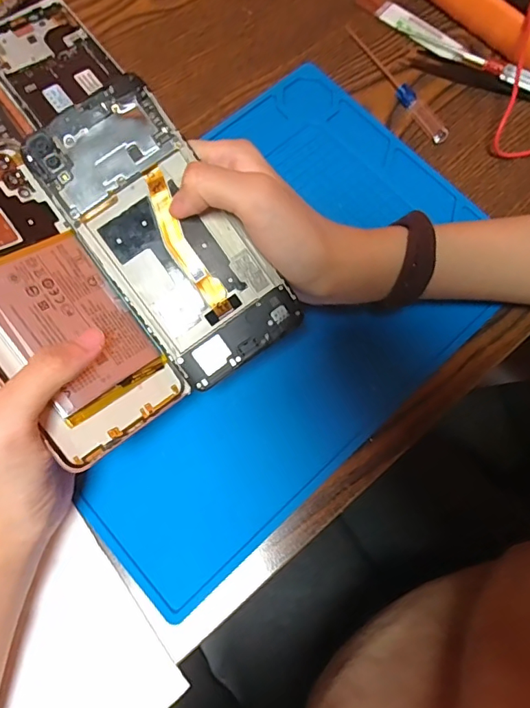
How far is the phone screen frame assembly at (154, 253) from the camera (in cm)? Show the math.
Endpoints: (70, 107), (248, 360)
Actual size ≈ 15.6 cm
Size in pixels = sqrt((248 - 70)^2 + (360 - 107)^2) = 309 px
Focal length ≈ 470 px
Distance from the camera = focal length * actual size / size in pixels = 470 * 15.6 / 309 = 23.7 cm
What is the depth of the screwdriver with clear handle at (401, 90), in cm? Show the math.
Endpoints: (347, 26), (445, 141)
Actual size ≈ 11.3 cm
Size in pixels = sqrt((445 - 347)^2 + (141 - 26)^2) = 151 px
Distance from the camera = focal length * actual size / size in pixels = 470 * 11.3 / 151 = 35.2 cm
